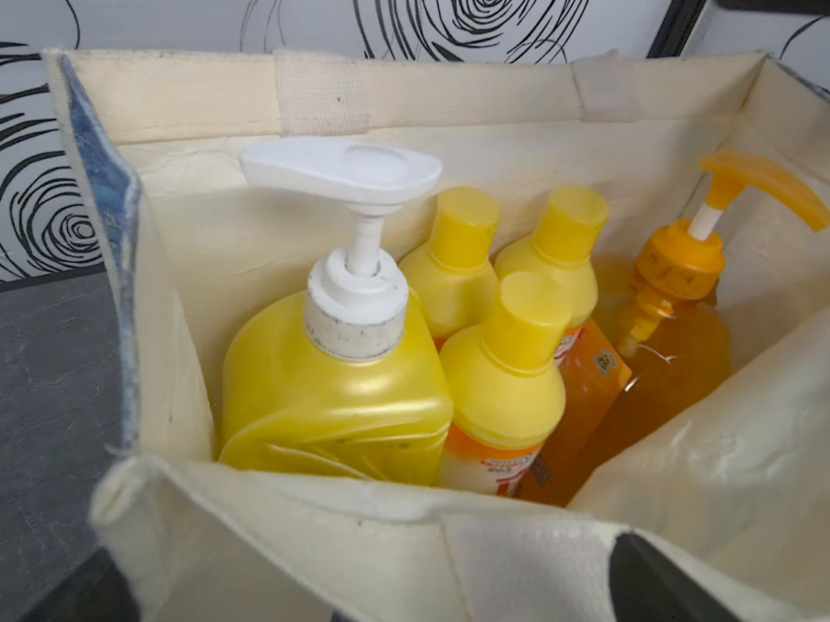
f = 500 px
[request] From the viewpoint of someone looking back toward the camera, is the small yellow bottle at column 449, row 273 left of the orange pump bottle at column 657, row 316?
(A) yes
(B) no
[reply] B
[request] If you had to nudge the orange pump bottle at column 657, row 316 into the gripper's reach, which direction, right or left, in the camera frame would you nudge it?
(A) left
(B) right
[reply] A
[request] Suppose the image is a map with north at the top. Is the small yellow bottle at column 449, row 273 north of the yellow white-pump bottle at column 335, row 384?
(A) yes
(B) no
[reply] A
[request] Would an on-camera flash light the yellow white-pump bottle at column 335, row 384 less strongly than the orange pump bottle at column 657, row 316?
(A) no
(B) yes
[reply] A
